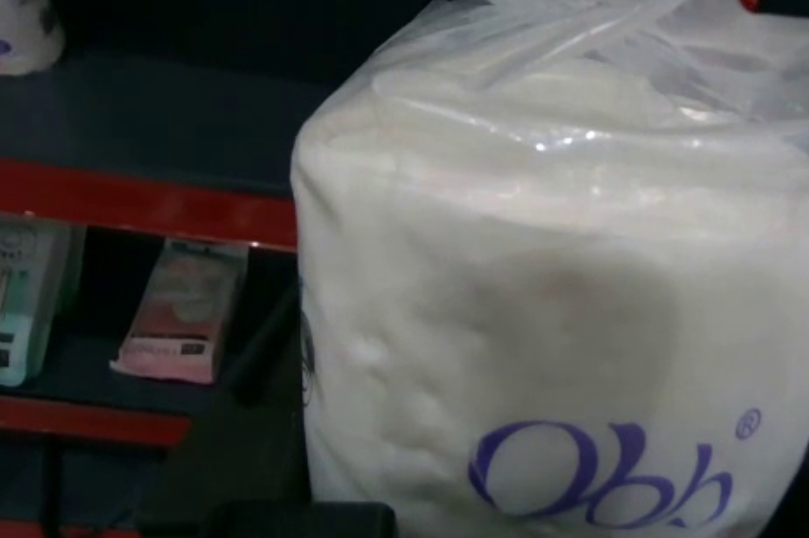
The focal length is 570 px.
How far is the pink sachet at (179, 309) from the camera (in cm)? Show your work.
Physical span: about 11.9 cm
Endpoints: (143, 299), (227, 323)
Span in pixels = sqrt((227 - 143)^2 + (323 - 299)^2) = 87 px
Distance = focal length * physical span / span in pixels = 570 * 11.9 / 87 = 78.0 cm
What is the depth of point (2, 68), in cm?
43.0
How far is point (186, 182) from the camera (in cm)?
38.7
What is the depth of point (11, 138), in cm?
39.0
